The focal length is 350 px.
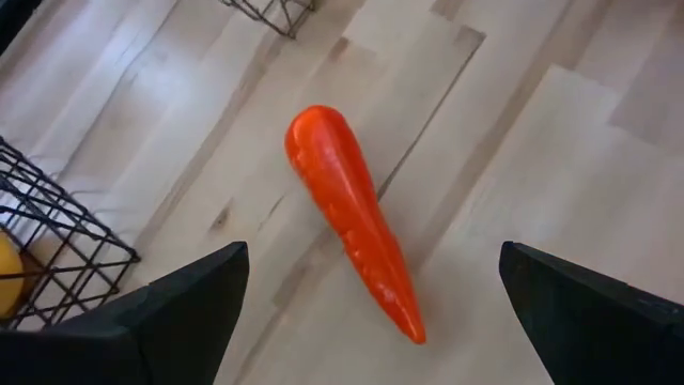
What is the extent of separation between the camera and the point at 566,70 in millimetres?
209

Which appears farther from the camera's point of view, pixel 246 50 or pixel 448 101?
pixel 246 50

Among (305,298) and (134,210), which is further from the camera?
(134,210)

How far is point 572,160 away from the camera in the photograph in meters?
0.199

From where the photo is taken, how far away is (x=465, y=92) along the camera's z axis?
0.219m

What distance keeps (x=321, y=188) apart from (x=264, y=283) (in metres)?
0.076

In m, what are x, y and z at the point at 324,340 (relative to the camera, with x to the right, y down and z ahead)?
(-0.012, 0.087, 0.207)

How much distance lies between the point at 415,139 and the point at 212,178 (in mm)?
142

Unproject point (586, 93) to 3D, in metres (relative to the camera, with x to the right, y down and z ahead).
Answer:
(0.144, -0.061, 0.205)

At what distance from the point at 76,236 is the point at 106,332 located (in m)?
0.257

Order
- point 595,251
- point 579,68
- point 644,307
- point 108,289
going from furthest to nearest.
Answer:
point 108,289 > point 579,68 > point 595,251 > point 644,307

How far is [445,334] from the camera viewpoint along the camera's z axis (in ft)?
0.639

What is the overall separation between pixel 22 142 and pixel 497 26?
378mm

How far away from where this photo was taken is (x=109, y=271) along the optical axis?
0.244 m

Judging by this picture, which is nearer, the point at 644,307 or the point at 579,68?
the point at 644,307

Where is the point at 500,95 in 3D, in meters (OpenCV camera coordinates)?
(0.097, -0.062, 0.214)

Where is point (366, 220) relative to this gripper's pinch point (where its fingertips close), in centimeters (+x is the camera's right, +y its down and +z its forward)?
(0.1, -0.6, 7.8)

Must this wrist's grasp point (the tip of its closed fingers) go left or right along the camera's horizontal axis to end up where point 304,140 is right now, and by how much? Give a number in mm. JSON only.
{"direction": "left", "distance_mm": 33}

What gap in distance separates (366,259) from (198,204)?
0.423ft

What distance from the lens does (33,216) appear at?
246 mm

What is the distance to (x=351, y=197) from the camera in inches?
7.44

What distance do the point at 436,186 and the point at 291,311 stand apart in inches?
4.65

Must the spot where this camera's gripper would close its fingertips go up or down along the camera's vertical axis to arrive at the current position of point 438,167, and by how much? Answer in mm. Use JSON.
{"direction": "up", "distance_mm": 36}

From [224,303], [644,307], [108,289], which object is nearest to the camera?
[644,307]

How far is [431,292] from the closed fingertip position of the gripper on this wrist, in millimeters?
106

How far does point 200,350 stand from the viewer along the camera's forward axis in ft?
0.256

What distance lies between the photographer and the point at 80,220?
0.257m
